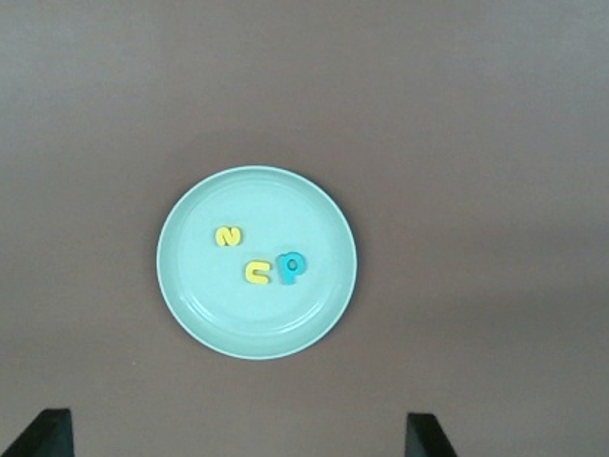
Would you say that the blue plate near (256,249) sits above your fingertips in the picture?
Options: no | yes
yes
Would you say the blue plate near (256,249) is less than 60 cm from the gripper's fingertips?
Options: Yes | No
Yes
